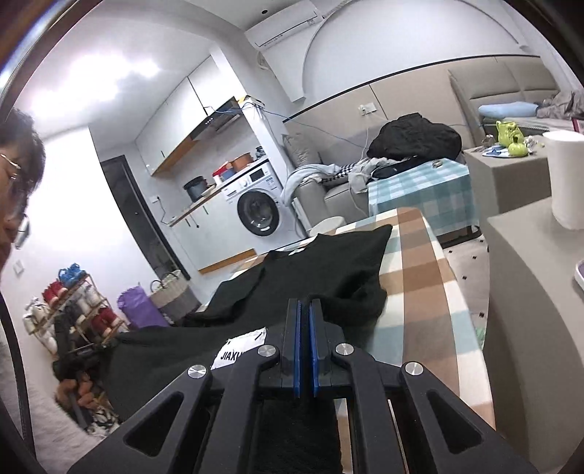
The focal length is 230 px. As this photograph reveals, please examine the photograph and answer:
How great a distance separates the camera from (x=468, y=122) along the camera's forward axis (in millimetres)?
1846

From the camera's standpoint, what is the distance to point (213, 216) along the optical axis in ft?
9.844

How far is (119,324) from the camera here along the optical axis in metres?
1.140

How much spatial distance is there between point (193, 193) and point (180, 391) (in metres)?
3.529

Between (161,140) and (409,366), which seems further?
(161,140)

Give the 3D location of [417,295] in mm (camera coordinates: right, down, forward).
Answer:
(186, 73, 304)

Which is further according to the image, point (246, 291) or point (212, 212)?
point (212, 212)

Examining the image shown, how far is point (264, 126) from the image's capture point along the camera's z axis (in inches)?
84.26

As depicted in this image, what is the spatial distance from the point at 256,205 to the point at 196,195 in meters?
1.151

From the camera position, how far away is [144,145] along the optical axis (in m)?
3.146

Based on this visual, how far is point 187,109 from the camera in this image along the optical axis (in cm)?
259.8

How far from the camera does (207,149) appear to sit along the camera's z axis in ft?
10.503

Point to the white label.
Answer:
(241, 346)

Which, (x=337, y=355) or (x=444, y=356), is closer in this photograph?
(x=337, y=355)

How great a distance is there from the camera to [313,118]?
8.654 ft

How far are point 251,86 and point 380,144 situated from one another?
174.7 cm

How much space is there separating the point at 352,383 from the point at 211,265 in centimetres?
366.8

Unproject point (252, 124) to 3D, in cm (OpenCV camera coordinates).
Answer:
(-51.1, -138.4, 215.8)
